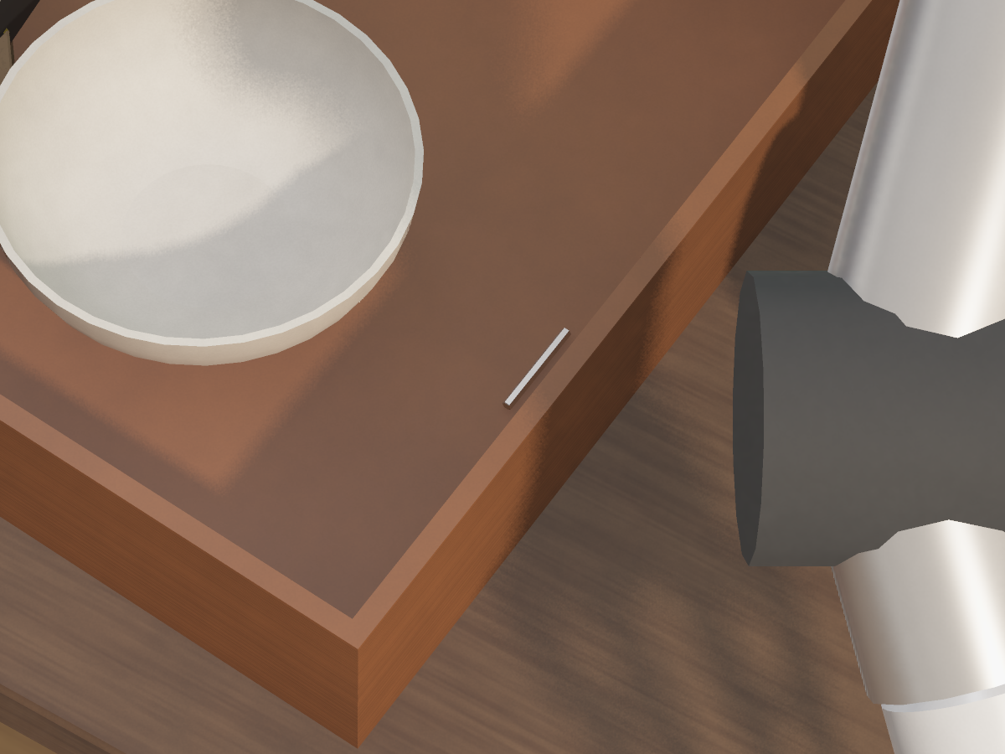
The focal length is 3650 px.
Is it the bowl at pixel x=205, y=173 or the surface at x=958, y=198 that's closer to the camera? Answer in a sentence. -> Weighing the bowl at pixel x=205, y=173 against the surface at x=958, y=198 for camera distance, the nearer is the surface at x=958, y=198.
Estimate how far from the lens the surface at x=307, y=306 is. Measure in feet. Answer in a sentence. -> The picture puts the surface at x=307, y=306 at a depth of 4.2 feet.
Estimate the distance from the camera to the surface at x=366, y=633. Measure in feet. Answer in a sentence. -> From the viewpoint of this photo, the surface at x=366, y=633 is 3.8 feet away.
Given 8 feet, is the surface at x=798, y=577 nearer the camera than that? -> Yes.
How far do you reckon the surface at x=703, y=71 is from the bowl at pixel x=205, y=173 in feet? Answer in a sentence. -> The bowl at pixel x=205, y=173 lies at a distance from the surface at x=703, y=71 of about 0.6 feet.
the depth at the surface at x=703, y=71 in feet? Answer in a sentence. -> The z-distance from the camera to the surface at x=703, y=71 is 4.4 feet.
